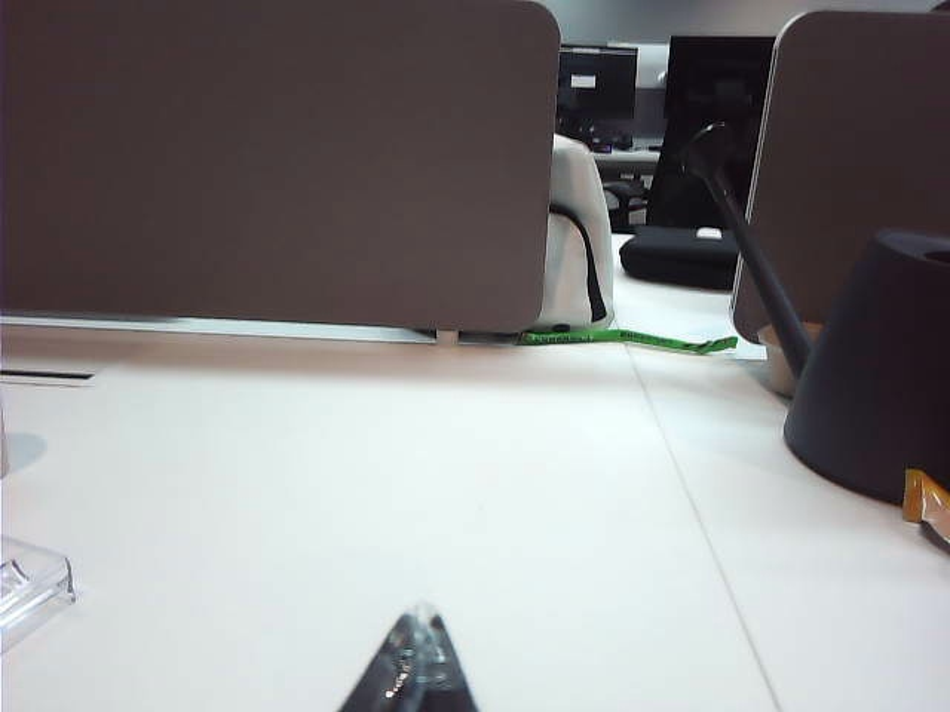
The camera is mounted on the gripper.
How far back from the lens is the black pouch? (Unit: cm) around 102.7 cm
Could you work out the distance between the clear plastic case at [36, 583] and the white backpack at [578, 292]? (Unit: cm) around 56.7 cm
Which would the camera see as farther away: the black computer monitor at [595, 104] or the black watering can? the black computer monitor
